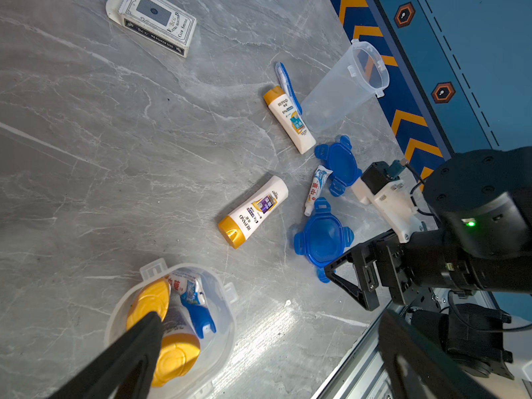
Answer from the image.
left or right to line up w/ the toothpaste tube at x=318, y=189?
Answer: right
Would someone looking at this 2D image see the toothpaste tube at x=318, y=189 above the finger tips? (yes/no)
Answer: yes
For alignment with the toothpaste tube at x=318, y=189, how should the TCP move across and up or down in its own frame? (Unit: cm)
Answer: 8.2 centimeters right, 8.1 centimeters down
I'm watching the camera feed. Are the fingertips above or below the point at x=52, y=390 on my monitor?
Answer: above
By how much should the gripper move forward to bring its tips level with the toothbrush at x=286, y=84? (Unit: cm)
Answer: 40.6 centimeters
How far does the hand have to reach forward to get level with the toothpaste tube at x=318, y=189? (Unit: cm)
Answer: 29.8 centimeters
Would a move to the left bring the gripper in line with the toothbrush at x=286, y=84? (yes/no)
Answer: no
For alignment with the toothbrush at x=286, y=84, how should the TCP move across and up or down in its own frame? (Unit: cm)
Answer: 2.8 centimeters right, 7.3 centimeters up
